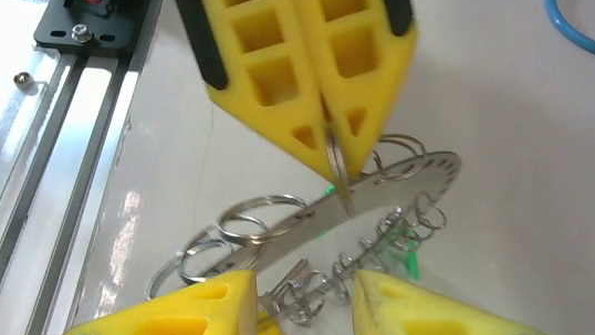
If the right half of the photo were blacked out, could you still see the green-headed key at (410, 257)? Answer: no
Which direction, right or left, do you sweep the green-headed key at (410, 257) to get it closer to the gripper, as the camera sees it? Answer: left
